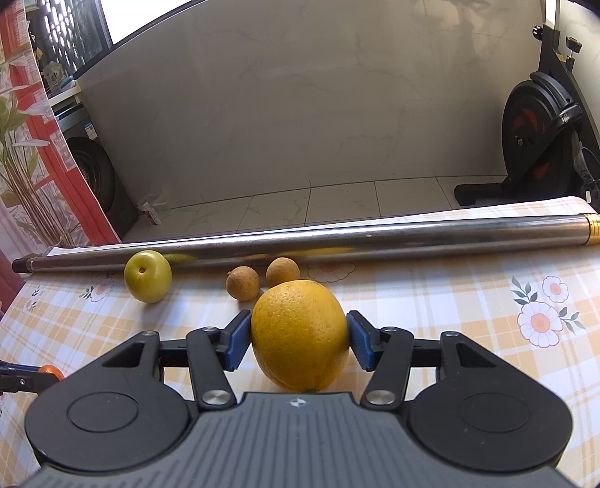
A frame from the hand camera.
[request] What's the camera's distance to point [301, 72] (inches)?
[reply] Roughly 37.5 inches from the viewpoint.
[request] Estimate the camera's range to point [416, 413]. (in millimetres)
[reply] The camera is 49 millimetres from point [416, 413].
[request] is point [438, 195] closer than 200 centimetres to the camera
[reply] Yep
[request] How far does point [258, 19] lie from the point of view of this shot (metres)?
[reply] That's 0.810 metres.
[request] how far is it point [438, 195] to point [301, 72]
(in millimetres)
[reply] That's roughly 750 millimetres.
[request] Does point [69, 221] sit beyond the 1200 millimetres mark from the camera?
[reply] Nope
